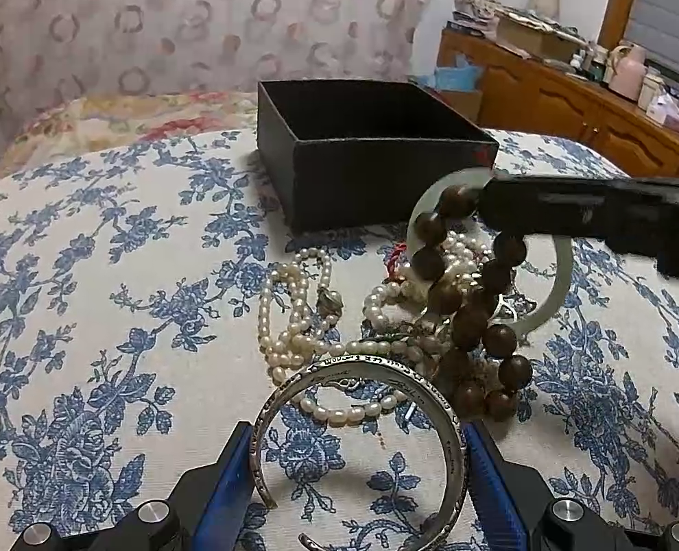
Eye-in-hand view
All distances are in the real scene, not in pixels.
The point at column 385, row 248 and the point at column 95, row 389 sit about 166 millimeters from each other.
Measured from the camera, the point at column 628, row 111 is 1123 millimeters away.
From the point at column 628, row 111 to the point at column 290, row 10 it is 1535 millimeters.
